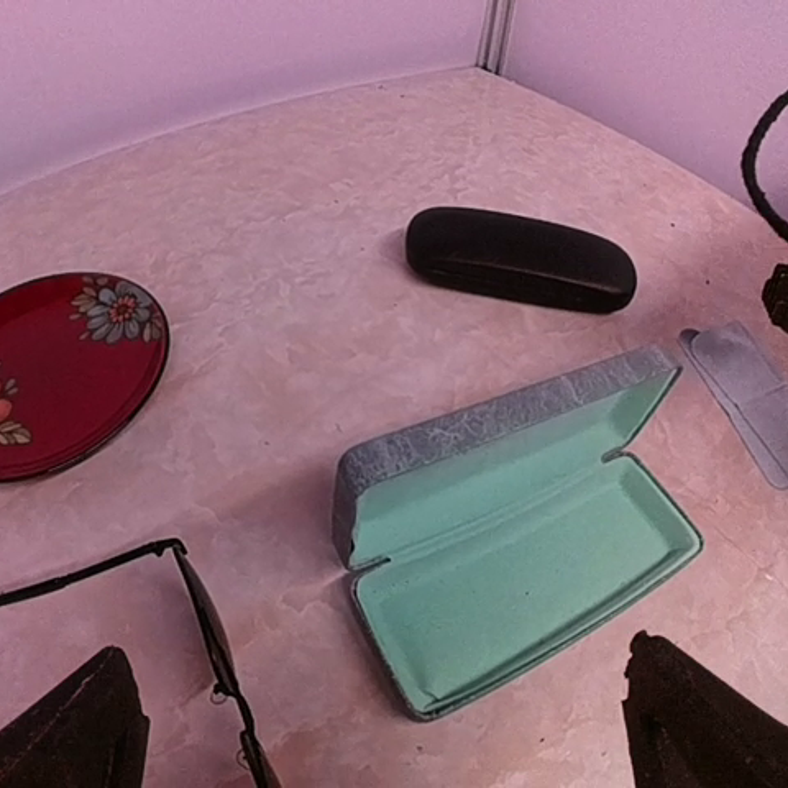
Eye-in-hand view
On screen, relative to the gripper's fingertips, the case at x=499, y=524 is higher.
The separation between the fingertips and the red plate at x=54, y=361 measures 28.8 cm.
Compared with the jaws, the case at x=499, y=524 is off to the right.
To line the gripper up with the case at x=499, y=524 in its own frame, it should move 5.5 cm right and 7.6 cm down.
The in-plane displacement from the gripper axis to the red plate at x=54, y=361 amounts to 18.6 cm left and 2.8 cm down.
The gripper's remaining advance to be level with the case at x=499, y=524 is 13.8 cm.
